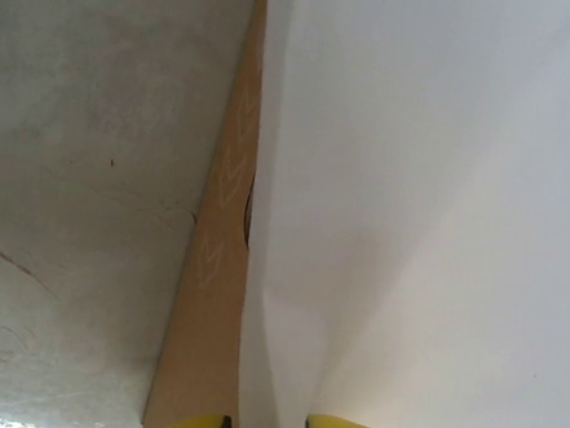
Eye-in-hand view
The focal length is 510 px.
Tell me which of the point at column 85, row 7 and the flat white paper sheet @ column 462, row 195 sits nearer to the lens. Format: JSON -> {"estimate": "point at column 85, row 7"}
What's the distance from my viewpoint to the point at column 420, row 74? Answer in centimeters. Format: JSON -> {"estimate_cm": 14.5}
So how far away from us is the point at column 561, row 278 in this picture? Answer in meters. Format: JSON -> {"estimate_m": 0.200}
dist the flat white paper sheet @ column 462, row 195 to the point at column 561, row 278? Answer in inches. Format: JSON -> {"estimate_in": 2.8}
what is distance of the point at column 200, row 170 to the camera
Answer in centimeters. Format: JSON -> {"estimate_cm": 12.4}
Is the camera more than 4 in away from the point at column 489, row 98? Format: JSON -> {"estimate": true}
